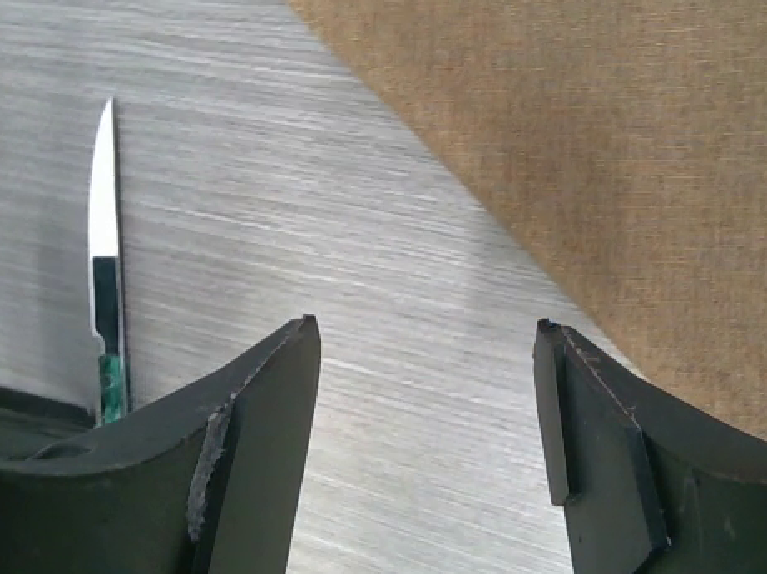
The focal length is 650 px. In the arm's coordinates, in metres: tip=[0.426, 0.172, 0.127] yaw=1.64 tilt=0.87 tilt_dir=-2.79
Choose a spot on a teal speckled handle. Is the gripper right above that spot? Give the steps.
Teal speckled handle: pixel (113, 388)
Spot straight below the gripper: (519, 295)
Error right in the image ≈ -0.197 m
Error up in the image ≈ -0.053 m
Image right, in the arm's axes = (cos(yaw), sin(yaw)) = (cos(1.64), sin(1.64)) = (-0.069, 0.998)
Image up, in the arm's axes = (-sin(yaw), cos(yaw)) = (-0.998, -0.069)
Move = error right · image right + error up · image up = -0.197 · (-0.069, 0.998) + (-0.053) · (-0.998, -0.069) = (0.066, -0.193) m
New position = tip + move = (0.426, 0.172) + (0.066, -0.193) = (0.492, -0.021) m
Length of the move = √(0.066² + (-0.193)²) = 0.204 m
Lined up (within 0.02 m)? 0.204 ≥ 0.02, so no
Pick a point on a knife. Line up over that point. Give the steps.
Knife: pixel (102, 238)
Spot straight below the gripper: (519, 295)
Error right in the image ≈ -0.202 m
Error up in the image ≈ 0.019 m
Image right, in the arm's axes = (cos(yaw), sin(yaw)) = (cos(1.64), sin(1.64)) = (-0.069, 0.998)
Image up, in the arm's axes = (-sin(yaw), cos(yaw)) = (-0.998, -0.069)
Move = error right · image right + error up · image up = -0.202 · (-0.069, 0.998) + 0.019 · (-0.998, -0.069) = (-0.005, -0.203) m
New position = tip + move = (0.426, 0.172) + (-0.005, -0.203) = (0.421, -0.031) m
Length of the move = √((-0.005)² + (-0.203)²) = 0.203 m
Lined up before moving (within 0.02 m)? 0.203 ≥ 0.02, so no
